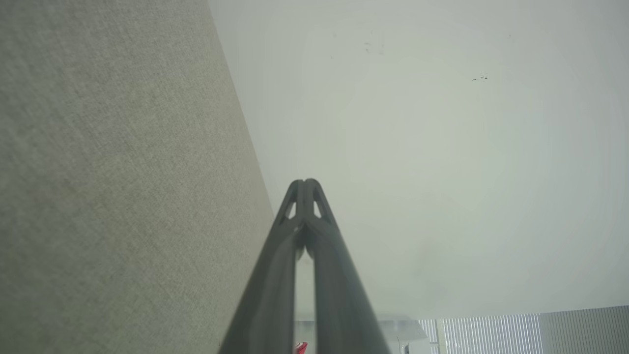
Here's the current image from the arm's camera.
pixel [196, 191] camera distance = 24.6 centimetres
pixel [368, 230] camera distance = 83.9 centimetres
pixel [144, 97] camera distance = 19.0 centimetres
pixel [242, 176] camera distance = 36.8 centimetres
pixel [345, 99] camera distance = 59.3 centimetres
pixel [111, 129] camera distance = 15.9 centimetres
